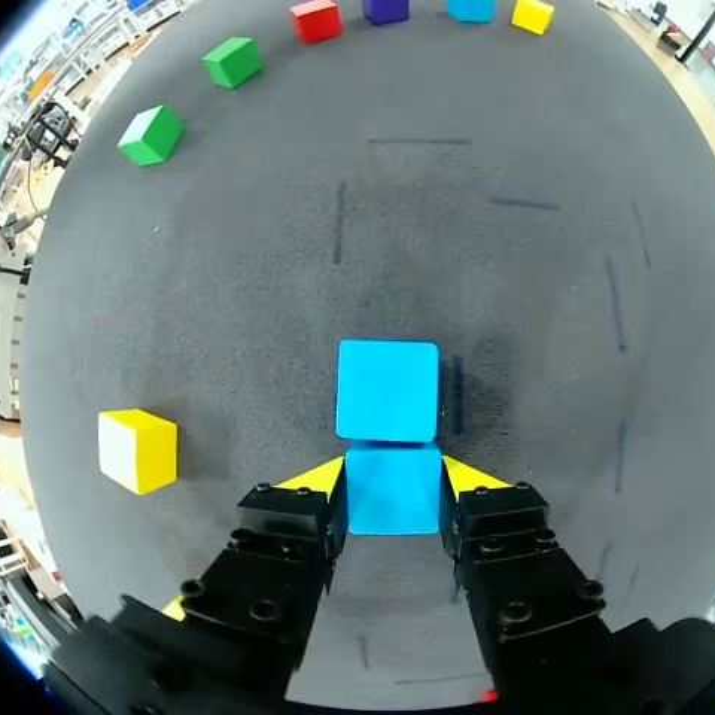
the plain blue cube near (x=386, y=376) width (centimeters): 2.9
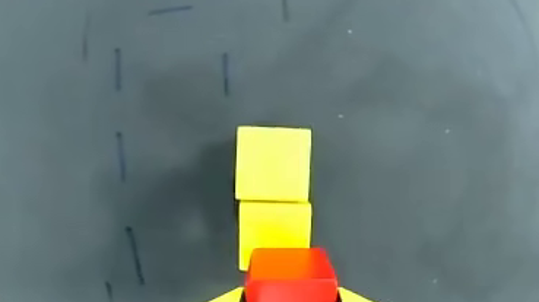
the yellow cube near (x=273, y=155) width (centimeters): 2.9
